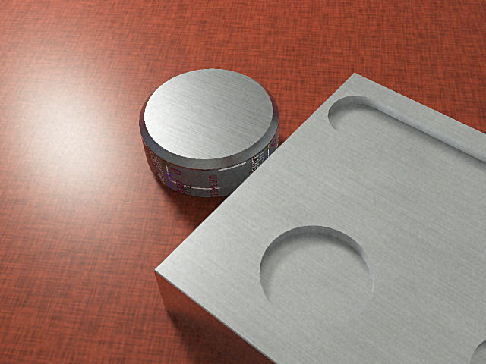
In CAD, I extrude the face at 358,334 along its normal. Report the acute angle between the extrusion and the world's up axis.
0 deg.
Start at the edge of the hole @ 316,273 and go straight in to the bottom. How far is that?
0.6 centimeters.
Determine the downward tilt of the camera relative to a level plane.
52 deg.
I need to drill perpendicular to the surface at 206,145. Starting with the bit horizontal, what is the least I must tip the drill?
90 deg.
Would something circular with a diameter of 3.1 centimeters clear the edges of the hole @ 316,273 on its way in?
Yep.
